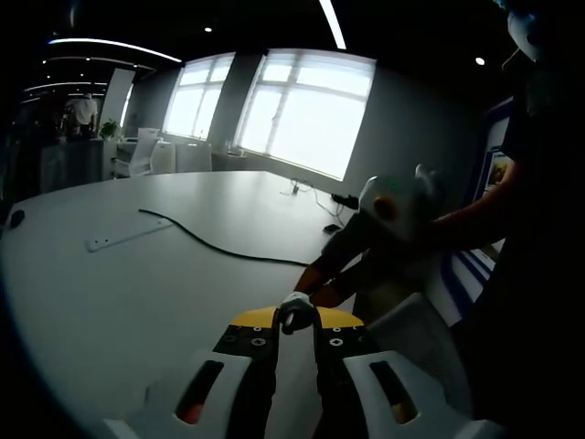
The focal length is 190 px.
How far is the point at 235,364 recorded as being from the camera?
51mm

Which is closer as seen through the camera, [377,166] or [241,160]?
[377,166]

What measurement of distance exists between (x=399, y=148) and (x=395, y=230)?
2.292m

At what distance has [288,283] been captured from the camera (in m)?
0.463

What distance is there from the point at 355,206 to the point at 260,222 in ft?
3.771

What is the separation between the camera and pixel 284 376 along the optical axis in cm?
22.9

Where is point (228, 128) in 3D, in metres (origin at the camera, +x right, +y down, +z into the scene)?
(-1.138, -1.582, 2.881)

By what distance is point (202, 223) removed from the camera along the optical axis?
607 millimetres

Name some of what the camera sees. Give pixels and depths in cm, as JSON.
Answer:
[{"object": "gland", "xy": [297, 312], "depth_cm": 11.2}]

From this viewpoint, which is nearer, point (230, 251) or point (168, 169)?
point (230, 251)

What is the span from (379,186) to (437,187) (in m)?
0.063

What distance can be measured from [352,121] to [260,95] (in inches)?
61.44

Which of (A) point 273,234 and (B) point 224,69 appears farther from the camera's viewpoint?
(B) point 224,69

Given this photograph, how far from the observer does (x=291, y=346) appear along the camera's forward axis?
11.50 inches

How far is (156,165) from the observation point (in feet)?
8.782

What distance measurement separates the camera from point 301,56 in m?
2.198

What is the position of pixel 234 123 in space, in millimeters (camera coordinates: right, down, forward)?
(-1027, -1631, 2827)

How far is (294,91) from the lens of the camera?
2.381 meters
